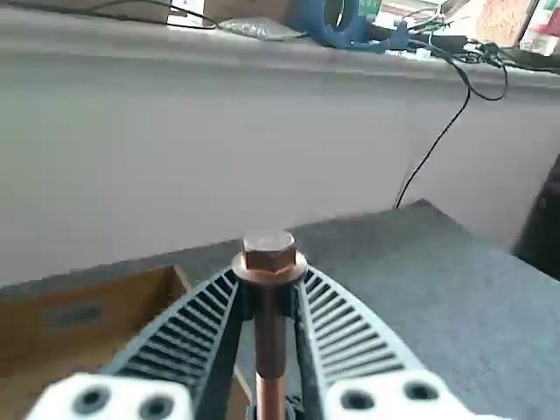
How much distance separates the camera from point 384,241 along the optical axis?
0.620 m

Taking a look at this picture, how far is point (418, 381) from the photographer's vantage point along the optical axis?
0.248ft

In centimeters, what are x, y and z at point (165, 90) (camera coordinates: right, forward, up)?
(-10.8, 40.0, 11.5)

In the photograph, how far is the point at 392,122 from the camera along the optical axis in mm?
600

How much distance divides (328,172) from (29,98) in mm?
377

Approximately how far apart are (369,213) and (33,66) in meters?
0.521

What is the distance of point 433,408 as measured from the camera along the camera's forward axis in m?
0.069

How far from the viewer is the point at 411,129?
63.1 centimetres

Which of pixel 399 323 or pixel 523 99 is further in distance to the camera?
pixel 523 99

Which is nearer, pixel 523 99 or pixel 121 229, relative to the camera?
pixel 121 229

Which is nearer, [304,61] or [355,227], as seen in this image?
[304,61]

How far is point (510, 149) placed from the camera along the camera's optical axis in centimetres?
81.1

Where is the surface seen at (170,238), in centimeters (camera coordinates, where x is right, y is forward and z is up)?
(-12.7, 49.0, -4.1)

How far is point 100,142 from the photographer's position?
390mm

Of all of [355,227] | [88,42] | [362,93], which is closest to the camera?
[88,42]

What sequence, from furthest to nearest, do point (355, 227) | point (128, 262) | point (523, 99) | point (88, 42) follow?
point (523, 99), point (355, 227), point (128, 262), point (88, 42)

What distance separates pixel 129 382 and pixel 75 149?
1.171 ft

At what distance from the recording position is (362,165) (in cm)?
61.0

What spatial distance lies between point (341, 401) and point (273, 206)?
1.574 feet

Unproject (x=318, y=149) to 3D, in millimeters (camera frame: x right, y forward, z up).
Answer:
(63, 546, 77)

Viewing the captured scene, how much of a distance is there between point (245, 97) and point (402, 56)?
224 mm

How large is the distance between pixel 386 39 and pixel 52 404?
1.749ft

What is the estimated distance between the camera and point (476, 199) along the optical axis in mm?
832
